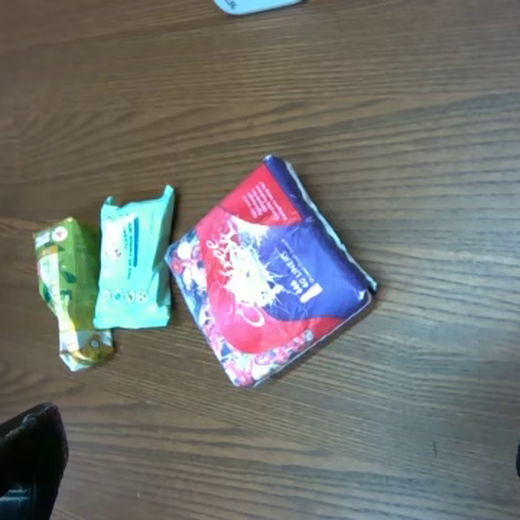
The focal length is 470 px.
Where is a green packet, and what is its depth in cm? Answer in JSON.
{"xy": [67, 243], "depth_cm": 44.6}
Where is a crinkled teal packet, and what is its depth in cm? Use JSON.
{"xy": [135, 291], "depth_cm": 42.3}
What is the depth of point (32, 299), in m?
0.507
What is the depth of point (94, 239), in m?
0.466
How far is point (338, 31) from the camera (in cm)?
40.3
